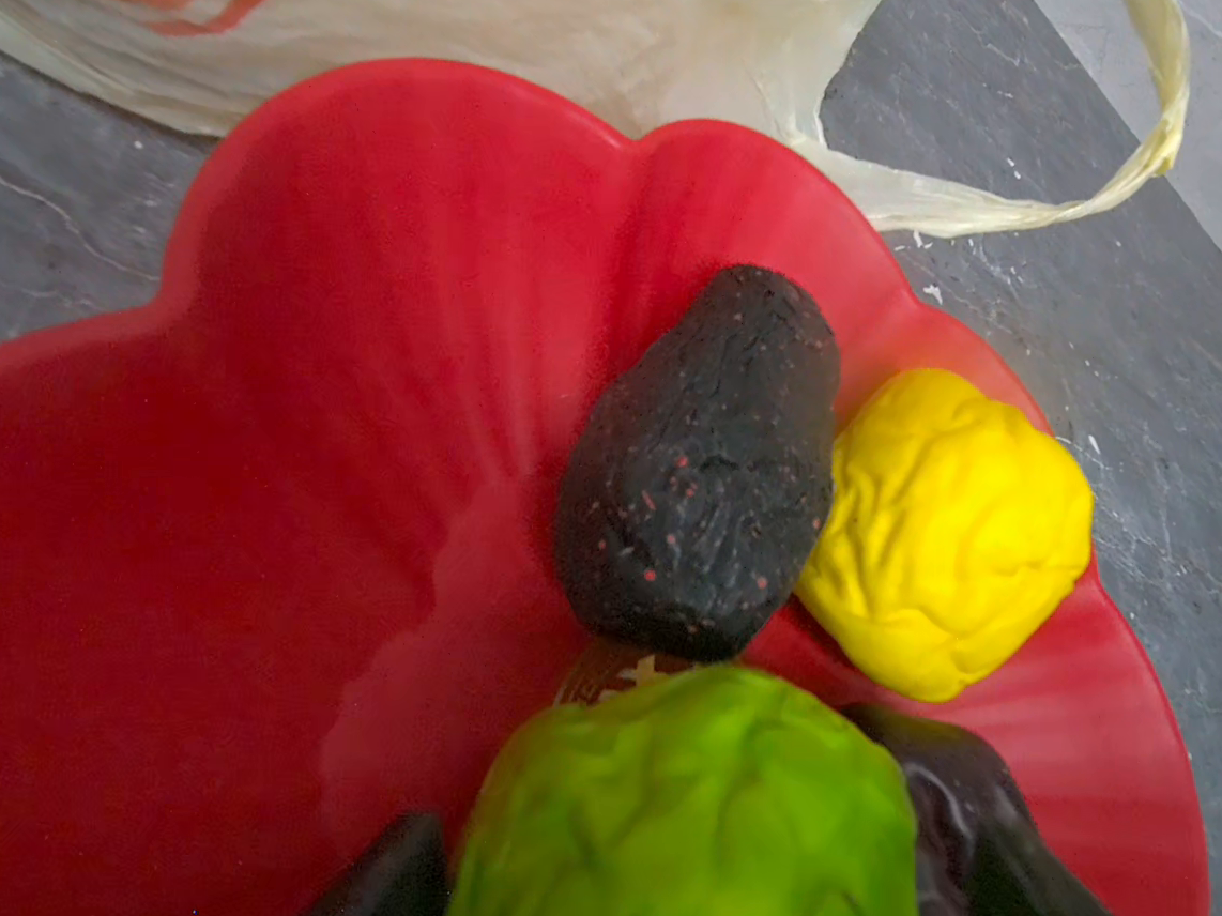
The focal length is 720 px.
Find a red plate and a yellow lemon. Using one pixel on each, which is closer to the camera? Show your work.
Red plate: pixel (146, 607), depth ≈ 9.8 cm
Yellow lemon: pixel (951, 553), depth ≈ 14.4 cm
Compare the depths: 9.8 < 14.4
Answer: red plate
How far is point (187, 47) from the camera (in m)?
0.115
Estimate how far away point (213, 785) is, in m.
0.107
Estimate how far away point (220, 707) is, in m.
0.110
